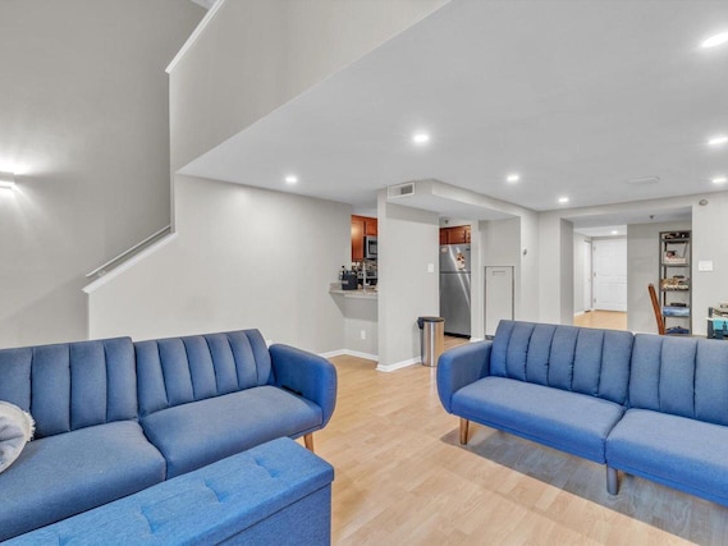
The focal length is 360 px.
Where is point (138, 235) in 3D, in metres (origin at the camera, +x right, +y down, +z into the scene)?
(-2.70, -0.44, 4.26)

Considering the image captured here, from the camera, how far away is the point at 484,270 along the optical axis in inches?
247

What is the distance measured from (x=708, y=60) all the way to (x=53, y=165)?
5.23 meters

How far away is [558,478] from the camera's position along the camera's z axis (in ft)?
7.18

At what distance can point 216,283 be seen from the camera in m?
4.01

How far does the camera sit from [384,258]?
14.6 feet

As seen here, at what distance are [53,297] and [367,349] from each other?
12.0 ft

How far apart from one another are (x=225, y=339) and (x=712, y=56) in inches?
123

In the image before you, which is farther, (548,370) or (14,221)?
(14,221)

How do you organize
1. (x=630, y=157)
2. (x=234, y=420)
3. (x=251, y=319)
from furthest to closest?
(x=251, y=319)
(x=630, y=157)
(x=234, y=420)

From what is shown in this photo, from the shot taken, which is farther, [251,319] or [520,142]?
[251,319]

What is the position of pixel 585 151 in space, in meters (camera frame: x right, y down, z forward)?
(1.89, -1.04, 3.07)

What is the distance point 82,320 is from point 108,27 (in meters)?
3.32

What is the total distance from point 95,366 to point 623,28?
3060 millimetres

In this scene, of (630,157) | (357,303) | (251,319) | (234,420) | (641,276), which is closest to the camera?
(234,420)

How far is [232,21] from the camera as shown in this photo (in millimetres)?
2808

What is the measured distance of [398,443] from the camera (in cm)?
265

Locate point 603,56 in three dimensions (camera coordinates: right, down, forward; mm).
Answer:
(1123, -1016, 1684)

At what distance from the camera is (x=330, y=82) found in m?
1.93

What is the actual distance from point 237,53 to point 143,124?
231cm

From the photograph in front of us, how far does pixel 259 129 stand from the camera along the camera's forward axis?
261 centimetres

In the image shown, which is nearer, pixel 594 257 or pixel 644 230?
pixel 644 230

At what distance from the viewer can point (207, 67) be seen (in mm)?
3144
